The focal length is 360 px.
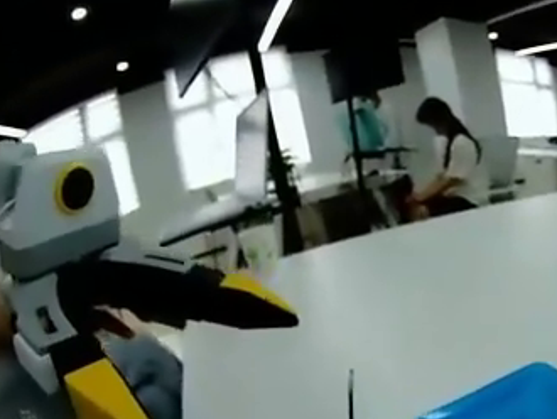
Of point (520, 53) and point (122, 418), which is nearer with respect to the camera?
point (122, 418)

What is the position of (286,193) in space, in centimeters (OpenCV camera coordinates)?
(1.9, -4.1, 92.4)

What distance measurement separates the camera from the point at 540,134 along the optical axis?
433.8 cm

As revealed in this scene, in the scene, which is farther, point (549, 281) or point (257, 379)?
point (549, 281)

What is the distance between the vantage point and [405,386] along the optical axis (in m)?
0.251

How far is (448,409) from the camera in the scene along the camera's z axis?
0.153 m

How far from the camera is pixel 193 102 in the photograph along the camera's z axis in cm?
406.8

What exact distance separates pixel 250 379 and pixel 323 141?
412.0cm

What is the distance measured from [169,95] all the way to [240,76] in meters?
0.853

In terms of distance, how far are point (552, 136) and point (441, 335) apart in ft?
19.331

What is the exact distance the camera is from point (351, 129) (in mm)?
1884

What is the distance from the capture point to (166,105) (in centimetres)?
403.2

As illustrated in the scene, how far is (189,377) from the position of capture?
0.350 metres

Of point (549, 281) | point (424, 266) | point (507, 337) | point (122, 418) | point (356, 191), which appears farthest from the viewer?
point (356, 191)

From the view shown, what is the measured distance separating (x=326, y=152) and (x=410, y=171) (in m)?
2.074

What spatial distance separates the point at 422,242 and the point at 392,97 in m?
4.143

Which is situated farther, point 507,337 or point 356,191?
point 356,191

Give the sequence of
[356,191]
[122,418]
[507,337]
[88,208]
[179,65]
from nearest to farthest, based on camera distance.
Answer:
[122,418] → [88,208] → [507,337] → [179,65] → [356,191]

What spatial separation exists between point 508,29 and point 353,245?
4856mm

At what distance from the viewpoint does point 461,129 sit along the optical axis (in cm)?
186.5

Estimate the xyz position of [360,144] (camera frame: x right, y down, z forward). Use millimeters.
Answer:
(427, -364, 1894)

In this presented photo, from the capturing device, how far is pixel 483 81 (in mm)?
3428

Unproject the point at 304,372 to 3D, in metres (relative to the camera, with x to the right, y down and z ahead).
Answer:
(0.022, 0.153, 0.311)
